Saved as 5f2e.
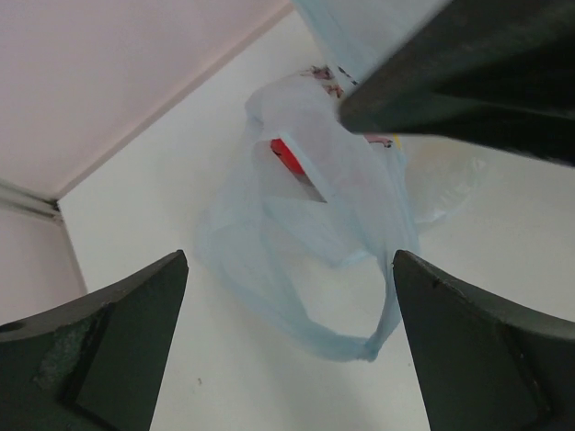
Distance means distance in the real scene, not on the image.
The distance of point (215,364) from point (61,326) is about fifteen inches.
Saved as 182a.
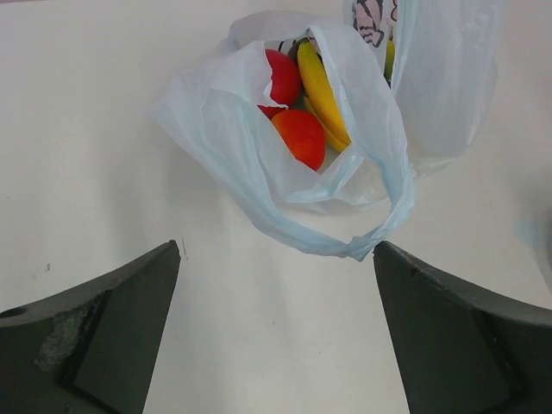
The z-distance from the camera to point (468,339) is three inches.
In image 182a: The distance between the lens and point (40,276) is fourteen inches.
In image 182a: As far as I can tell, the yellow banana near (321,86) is fourteen inches from the camera.
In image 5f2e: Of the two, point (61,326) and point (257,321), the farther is point (257,321).
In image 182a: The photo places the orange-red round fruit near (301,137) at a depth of fourteen inches.
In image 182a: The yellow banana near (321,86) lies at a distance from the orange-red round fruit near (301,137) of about two inches.
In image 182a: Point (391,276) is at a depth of five inches.
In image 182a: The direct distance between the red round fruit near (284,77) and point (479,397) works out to fourteen inches.
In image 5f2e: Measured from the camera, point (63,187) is twenty-four inches away.
